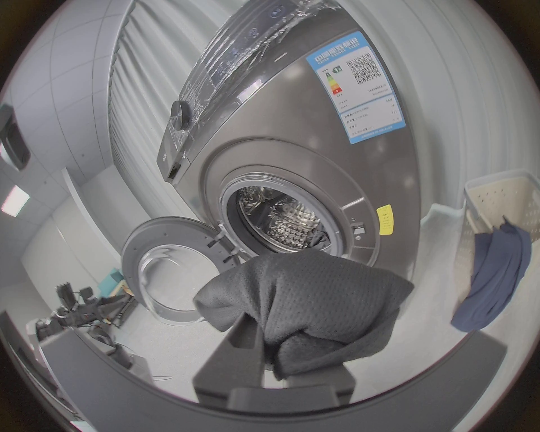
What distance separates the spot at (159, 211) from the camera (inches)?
89.6 inches.
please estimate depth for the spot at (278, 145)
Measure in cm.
19.7 centimetres.
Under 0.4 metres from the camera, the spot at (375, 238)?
Yes.
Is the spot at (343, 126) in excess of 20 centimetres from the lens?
No.
